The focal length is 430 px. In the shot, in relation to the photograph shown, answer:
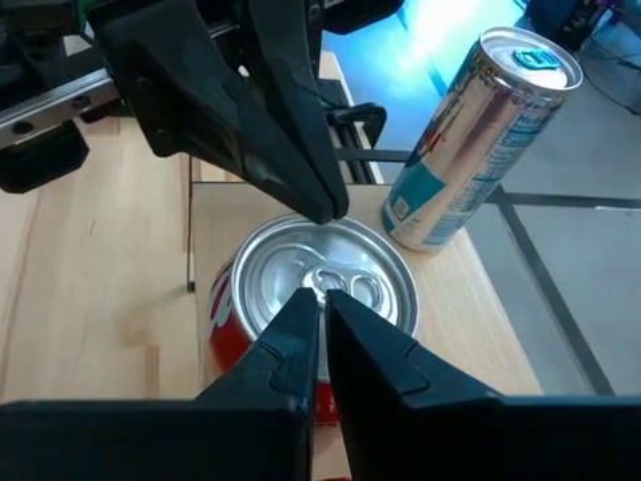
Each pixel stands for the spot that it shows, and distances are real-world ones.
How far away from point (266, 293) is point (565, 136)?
267.0 centimetres

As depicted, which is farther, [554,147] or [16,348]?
[554,147]

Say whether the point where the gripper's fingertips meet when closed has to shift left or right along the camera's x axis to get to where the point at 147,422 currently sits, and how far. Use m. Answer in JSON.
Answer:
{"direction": "left", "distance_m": 0.016}

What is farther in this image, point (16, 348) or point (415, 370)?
point (16, 348)

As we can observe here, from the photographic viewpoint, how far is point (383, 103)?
218.7cm

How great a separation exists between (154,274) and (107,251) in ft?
0.173

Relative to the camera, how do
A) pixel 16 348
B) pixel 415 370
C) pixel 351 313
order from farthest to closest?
pixel 16 348
pixel 351 313
pixel 415 370

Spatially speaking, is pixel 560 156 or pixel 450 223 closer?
pixel 450 223

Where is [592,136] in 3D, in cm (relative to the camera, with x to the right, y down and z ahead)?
(146.9, -56.2, 243.4)

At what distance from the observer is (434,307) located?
0.281 m

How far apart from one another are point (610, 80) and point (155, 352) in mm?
3355

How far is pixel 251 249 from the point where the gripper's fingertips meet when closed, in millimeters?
31

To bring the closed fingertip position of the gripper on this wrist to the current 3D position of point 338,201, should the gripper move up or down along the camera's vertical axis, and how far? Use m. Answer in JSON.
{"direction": "up", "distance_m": 0.029}

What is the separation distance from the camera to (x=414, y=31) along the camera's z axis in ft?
9.105

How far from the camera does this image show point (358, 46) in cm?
249.6

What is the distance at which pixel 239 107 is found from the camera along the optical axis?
5.00 inches

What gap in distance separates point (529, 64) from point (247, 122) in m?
0.155

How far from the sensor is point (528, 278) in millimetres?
1696

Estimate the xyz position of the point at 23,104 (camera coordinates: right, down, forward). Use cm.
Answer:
(-9.6, -4.4, 13.1)

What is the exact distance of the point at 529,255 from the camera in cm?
177.3

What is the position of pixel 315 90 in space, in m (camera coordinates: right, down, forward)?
(-0.002, -0.047, 0.135)

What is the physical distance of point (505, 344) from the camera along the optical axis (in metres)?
0.278

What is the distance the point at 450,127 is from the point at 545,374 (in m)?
1.476

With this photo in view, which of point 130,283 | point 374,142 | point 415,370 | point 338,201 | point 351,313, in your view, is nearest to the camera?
point 415,370

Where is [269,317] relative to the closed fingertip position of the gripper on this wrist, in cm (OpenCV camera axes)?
(-1.6, 0.3, 0.6)

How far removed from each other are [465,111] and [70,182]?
1.338 feet

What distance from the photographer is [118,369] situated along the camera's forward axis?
1.141 ft
